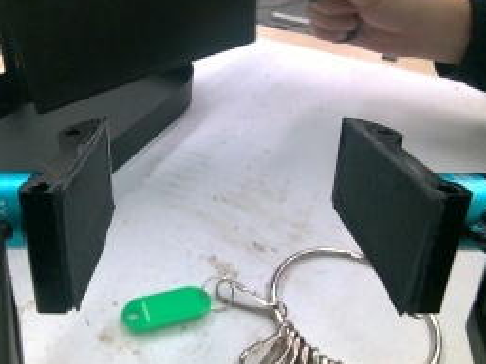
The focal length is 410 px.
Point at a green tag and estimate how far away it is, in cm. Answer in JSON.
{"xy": [158, 309], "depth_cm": 21.6}
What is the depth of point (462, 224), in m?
0.07
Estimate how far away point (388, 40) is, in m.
0.38
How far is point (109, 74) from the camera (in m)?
0.30
